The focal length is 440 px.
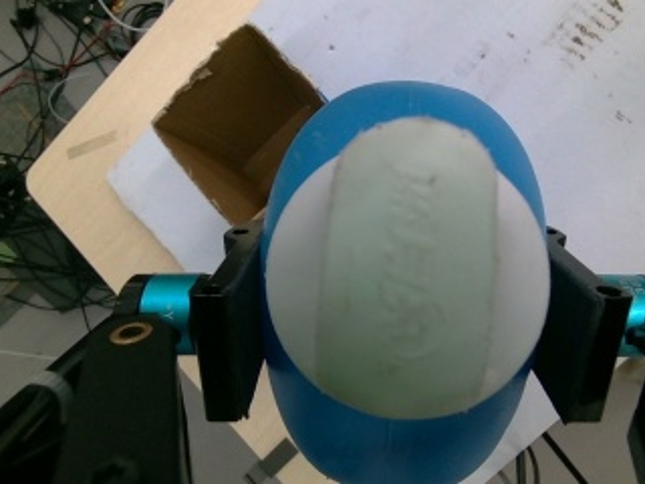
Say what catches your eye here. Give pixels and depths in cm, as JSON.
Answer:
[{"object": "bottle", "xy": [406, 277], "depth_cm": 6.6}]

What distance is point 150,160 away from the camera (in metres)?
0.493

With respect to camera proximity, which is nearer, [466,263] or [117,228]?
[466,263]

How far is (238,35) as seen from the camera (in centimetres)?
29.5

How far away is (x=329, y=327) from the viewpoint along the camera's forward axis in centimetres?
6.8

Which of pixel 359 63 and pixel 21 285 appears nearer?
pixel 359 63

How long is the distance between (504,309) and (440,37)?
0.422 m

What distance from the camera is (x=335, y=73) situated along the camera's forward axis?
44.6cm

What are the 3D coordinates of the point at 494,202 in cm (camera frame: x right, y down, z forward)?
(2.6, -0.6, 6.5)

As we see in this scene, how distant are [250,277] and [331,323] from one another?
0.092 ft

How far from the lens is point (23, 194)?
1236 mm

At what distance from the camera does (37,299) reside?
130.6 cm

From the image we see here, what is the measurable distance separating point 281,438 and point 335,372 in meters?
0.449

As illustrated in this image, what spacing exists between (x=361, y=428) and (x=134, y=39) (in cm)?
139.2

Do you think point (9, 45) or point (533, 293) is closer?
point (533, 293)

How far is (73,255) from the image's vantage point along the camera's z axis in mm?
1239

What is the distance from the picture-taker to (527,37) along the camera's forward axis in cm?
40.4

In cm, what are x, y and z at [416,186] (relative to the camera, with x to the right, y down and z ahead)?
(1.4, -0.8, 6.5)
